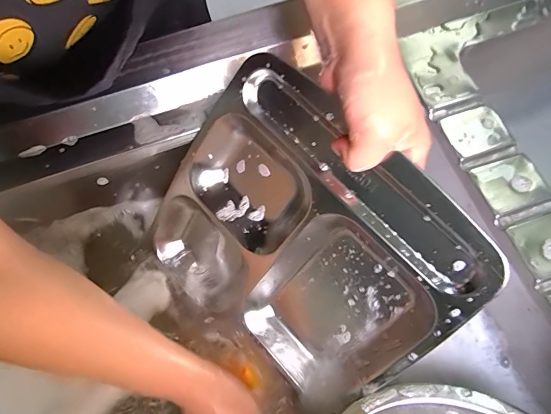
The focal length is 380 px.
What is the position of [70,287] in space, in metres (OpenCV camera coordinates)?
(-0.158, 0.062, 0.283)

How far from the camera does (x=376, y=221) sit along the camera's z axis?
283 millimetres

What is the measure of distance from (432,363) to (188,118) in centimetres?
33.2

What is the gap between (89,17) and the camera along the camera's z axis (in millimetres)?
236

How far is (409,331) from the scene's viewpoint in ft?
0.975

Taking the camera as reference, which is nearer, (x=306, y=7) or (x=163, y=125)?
(x=306, y=7)

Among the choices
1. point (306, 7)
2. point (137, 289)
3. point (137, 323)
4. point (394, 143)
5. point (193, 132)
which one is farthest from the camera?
point (137, 289)

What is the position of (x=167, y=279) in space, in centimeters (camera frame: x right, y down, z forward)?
(-12.1, 8.1, 41.8)

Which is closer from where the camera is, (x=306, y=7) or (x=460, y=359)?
(x=306, y=7)

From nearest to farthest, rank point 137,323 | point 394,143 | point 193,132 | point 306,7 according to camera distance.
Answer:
point 394,143
point 306,7
point 137,323
point 193,132

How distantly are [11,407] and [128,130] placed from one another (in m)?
0.271

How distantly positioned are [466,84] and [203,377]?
1.184 feet

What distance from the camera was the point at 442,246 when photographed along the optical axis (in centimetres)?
26.7

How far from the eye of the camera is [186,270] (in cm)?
41.8

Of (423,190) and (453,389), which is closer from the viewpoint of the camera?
(423,190)

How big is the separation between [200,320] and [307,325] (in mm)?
118

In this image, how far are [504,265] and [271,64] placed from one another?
8.20 inches

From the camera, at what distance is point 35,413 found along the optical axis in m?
0.329

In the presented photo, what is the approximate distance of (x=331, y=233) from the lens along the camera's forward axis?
319 mm

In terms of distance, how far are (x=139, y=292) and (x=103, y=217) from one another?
0.316 ft

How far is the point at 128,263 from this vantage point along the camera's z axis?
0.437 m

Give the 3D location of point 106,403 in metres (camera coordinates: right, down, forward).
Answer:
(-0.160, 0.185, 0.350)

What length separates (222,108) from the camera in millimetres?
324
